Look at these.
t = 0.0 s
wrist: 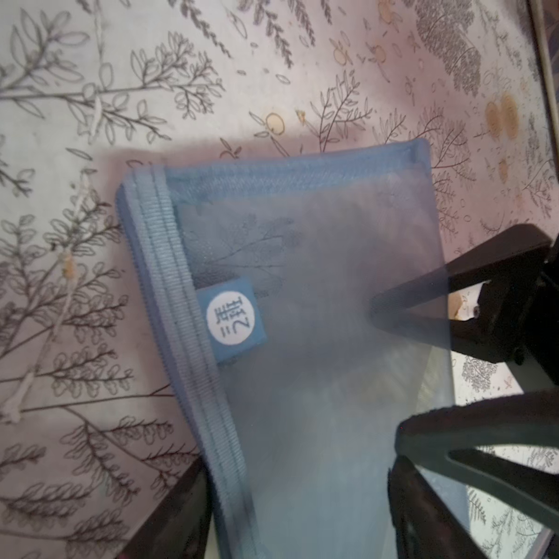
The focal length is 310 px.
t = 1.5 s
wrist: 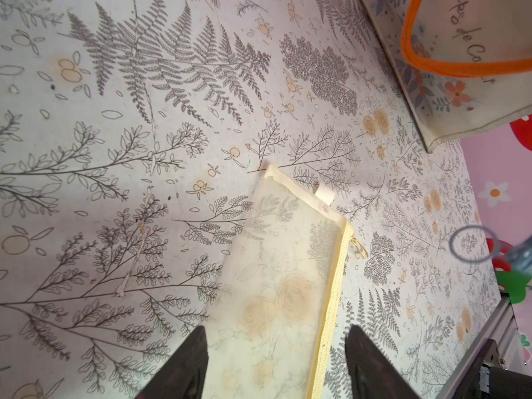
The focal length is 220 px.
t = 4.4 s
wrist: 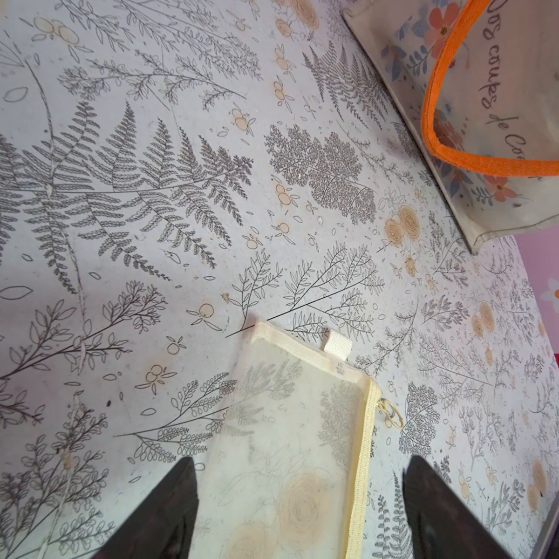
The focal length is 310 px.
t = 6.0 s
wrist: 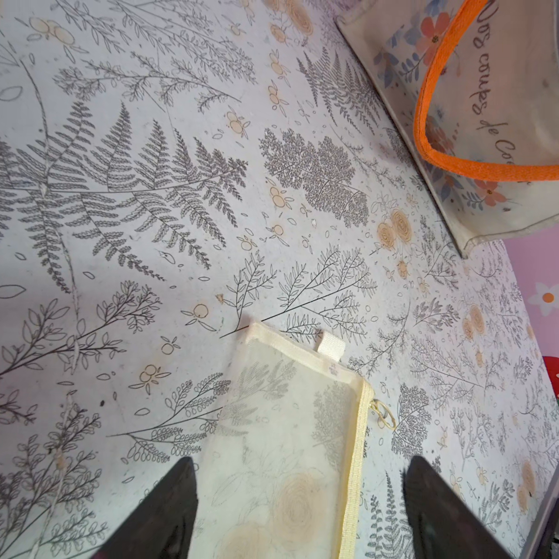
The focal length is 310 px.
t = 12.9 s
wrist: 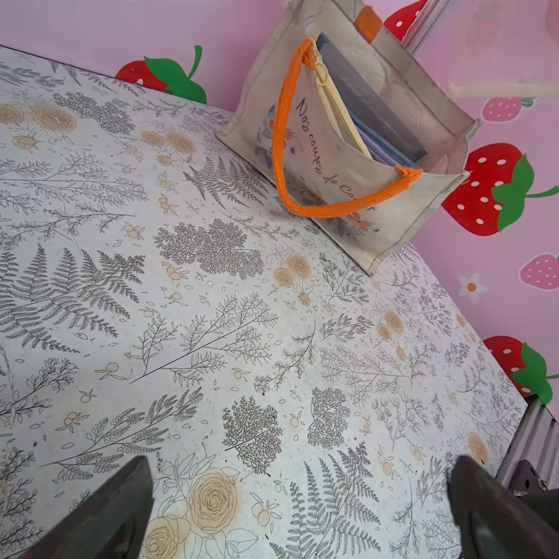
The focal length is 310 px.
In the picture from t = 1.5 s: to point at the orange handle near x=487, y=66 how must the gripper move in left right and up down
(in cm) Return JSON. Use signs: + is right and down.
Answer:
{"right_cm": 24.2, "down_cm": -10.8}
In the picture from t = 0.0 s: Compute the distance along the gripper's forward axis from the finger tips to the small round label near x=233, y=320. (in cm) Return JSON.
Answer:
{"answer_cm": 2.6}
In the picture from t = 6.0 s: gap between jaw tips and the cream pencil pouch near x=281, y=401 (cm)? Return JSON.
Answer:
{"answer_cm": 10.5}
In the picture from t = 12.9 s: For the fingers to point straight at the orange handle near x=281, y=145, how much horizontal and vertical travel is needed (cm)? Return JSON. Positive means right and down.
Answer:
{"right_cm": -3.2, "down_cm": -6.2}
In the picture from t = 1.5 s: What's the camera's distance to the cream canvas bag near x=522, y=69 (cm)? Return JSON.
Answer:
{"answer_cm": 24.0}
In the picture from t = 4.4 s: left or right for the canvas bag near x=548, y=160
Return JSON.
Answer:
{"answer": "right"}
